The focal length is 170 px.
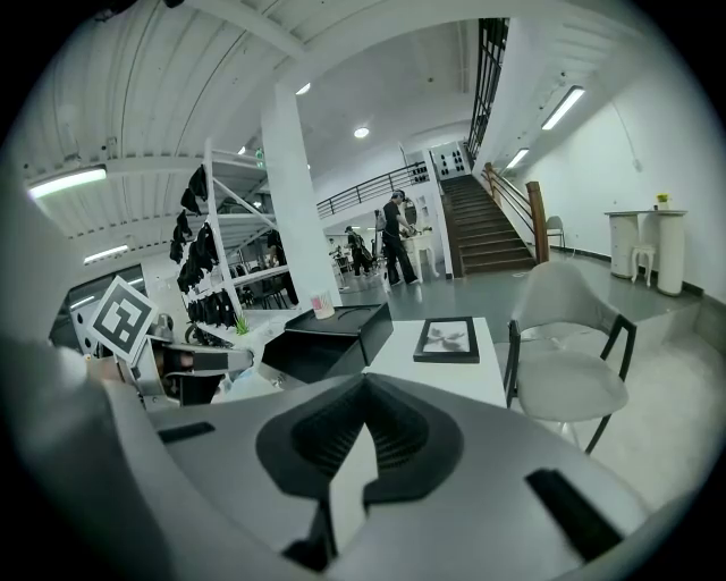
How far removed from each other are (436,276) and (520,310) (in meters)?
1.766

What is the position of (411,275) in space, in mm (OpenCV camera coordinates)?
(787, -271, 2986)

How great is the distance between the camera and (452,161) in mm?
4746

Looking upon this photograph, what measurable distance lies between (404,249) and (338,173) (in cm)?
506.6

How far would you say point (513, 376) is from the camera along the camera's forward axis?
477mm

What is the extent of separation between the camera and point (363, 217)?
19.275 feet

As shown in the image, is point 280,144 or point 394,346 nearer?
point 394,346

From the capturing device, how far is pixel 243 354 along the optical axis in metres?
0.175

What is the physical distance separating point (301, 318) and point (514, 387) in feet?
2.580

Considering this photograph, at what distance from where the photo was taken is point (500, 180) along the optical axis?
2.933 m

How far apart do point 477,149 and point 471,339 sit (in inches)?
242.20

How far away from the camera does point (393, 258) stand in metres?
3.013

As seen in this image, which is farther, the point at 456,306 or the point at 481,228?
the point at 481,228

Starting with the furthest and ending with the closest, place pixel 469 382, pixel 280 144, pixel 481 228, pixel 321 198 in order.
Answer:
pixel 321 198 → pixel 481 228 → pixel 280 144 → pixel 469 382

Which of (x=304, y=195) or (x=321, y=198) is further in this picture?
(x=321, y=198)

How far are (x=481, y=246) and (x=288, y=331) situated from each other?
3416 mm

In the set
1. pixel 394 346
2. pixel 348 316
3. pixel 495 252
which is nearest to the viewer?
pixel 394 346

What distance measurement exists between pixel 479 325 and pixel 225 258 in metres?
1.244

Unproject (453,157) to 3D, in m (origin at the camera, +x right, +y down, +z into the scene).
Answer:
(2.973, -4.602, 4.673)

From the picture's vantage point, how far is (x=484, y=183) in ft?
12.809

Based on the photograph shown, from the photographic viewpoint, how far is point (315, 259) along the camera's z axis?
1224 millimetres

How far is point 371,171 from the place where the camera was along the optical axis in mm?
5566

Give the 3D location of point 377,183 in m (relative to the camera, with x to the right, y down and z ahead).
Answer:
(0.368, -3.856, 5.581)
